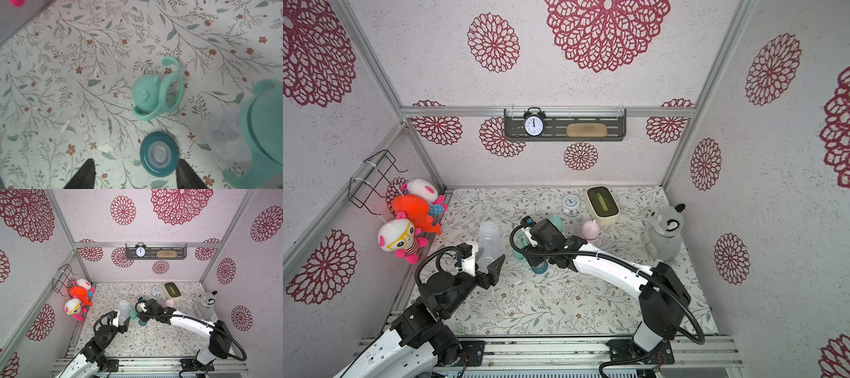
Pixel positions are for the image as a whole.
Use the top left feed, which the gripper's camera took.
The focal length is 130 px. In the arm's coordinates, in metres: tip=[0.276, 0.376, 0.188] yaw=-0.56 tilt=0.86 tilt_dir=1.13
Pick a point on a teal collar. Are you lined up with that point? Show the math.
Teal collar: pixel (158, 154)
Going straight down, the gripper lands at: (148, 158)
Error right in the image ≈ 0.018 m
Error up in the image ≈ 0.005 m
Image right, in the arm's axes = (cos(yaw), sin(yaw)) = (cos(-0.56), sin(-0.56)) = (0.847, -0.531)
Image up, in the arm's axes = (-sin(yaw), cos(yaw)) = (0.531, 0.847)
Move = error right · image right + error up · image up = 0.018 · (0.847, -0.531) + 0.005 · (0.531, 0.847) = (0.018, -0.005) m
Target = tip + move = (0.276, 0.376) + (0.018, -0.005) = (0.294, 0.371) m
Distance to move = √(0.018² + (-0.005)²) = 0.019 m
Lined up (within 0.02 m)? 0.019 < 0.02, so yes
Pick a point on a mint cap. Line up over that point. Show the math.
Mint cap: pixel (144, 95)
Going straight down, the gripper lands at: (148, 158)
Error right in the image ≈ -0.002 m
Error up in the image ≈ 0.094 m
Image right, in the arm's axes = (cos(yaw), sin(yaw)) = (cos(-0.56), sin(-0.56)) = (0.847, -0.531)
Image up, in the arm's axes = (-sin(yaw), cos(yaw)) = (0.531, 0.847)
Move = error right · image right + error up · image up = -0.002 · (0.847, -0.531) + 0.094 · (0.531, 0.847) = (0.048, 0.081) m
Target = tip + move = (0.276, 0.376) + (0.048, 0.081) = (0.324, 0.457) m
Distance to move = √(0.048² + 0.081²) = 0.094 m
Already lined up (within 0.02 m)? 0.094 ≥ 0.02, so no
